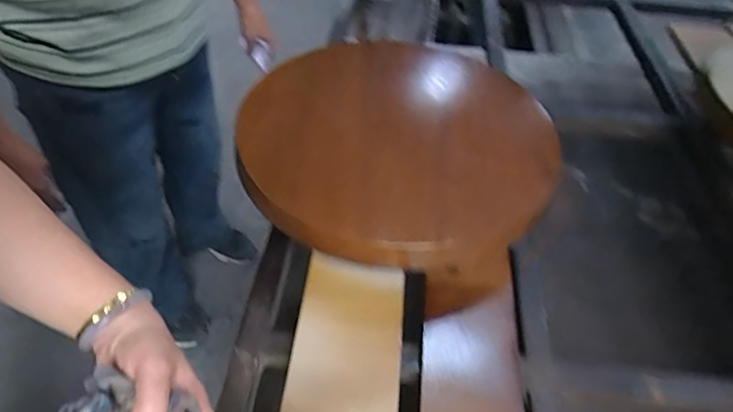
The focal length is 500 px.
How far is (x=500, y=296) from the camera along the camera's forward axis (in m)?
0.565

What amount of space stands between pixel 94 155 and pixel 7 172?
442 millimetres

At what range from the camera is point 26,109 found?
78.0 cm

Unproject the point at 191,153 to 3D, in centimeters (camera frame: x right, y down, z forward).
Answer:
(-39.3, -11.8, 111.2)

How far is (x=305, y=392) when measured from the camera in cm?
49.2

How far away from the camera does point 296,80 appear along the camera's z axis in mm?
724

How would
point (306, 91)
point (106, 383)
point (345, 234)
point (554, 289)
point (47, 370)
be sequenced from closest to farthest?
1. point (106, 383)
2. point (345, 234)
3. point (306, 91)
4. point (554, 289)
5. point (47, 370)

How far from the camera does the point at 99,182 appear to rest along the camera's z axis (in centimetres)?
84.8

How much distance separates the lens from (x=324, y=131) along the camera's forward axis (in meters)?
0.689

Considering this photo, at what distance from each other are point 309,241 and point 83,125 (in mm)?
476

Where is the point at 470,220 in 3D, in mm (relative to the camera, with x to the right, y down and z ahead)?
(116, 16, 559)

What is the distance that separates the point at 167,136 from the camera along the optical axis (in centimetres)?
102.6

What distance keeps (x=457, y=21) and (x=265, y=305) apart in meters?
2.083

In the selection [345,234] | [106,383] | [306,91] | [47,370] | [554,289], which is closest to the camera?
[106,383]

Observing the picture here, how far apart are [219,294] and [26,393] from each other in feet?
1.670

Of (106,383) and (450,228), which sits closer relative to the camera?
(106,383)

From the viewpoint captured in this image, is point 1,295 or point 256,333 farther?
point 256,333

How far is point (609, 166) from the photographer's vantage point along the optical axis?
980 mm

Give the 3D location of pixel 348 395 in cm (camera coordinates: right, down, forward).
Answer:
(-1.8, 18.7, 48.9)

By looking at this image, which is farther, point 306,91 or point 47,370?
point 47,370

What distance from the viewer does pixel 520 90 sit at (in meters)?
0.761

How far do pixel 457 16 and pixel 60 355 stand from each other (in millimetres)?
2015

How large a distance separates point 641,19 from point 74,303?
127.1 cm
